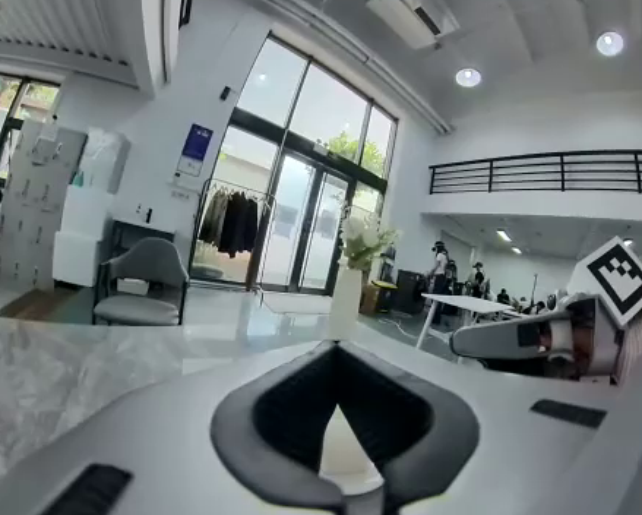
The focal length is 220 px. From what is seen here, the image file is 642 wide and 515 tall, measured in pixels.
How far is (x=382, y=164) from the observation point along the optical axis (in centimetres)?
465.3

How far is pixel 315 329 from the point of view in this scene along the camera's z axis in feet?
2.23

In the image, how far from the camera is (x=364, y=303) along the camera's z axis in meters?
3.85

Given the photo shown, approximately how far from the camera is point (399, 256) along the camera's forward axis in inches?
188.69

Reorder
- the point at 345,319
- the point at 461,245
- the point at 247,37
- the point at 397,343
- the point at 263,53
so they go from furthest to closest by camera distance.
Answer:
the point at 461,245 → the point at 263,53 → the point at 247,37 → the point at 397,343 → the point at 345,319

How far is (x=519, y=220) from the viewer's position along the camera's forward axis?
11.901 ft

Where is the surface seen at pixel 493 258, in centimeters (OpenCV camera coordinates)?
(541.1, 12.8, 587.3)

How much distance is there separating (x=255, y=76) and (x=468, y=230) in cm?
641.9

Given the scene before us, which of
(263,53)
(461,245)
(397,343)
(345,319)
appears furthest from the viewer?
(461,245)

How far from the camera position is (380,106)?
14.201ft

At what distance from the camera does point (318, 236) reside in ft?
13.46

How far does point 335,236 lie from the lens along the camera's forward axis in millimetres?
4317

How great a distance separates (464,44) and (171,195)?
6.08 meters

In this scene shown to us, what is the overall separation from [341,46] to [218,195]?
352.7 cm

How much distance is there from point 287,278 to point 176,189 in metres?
2.25

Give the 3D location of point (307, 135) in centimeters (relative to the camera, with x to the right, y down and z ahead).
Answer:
(-25.7, -218.5, 361.8)

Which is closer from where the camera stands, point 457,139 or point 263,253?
point 263,253

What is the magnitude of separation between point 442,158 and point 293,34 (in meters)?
4.41

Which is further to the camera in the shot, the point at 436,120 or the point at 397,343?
the point at 436,120

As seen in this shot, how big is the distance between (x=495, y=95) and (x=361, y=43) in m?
3.56

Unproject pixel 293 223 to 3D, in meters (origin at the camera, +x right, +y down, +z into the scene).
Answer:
(-0.486, -0.594, 3.799)

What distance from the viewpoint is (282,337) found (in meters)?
0.58
